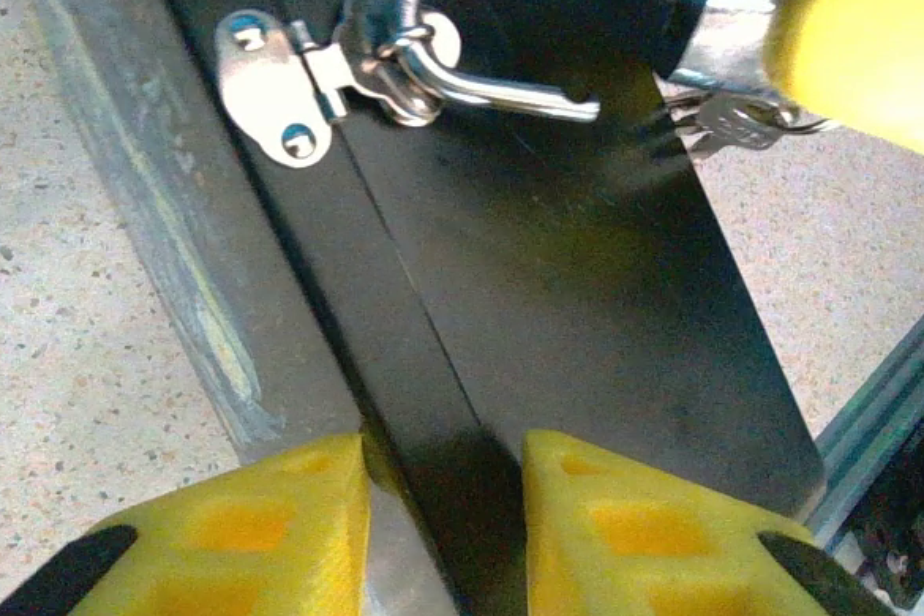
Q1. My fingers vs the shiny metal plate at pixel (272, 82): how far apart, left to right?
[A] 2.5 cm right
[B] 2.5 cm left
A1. B

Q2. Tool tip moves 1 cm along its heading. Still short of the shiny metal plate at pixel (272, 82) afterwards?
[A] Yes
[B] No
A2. A

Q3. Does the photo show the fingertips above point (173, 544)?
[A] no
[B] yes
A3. B

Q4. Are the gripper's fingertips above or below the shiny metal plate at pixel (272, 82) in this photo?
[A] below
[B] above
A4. A

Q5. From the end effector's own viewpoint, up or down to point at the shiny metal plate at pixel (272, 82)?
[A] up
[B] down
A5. A

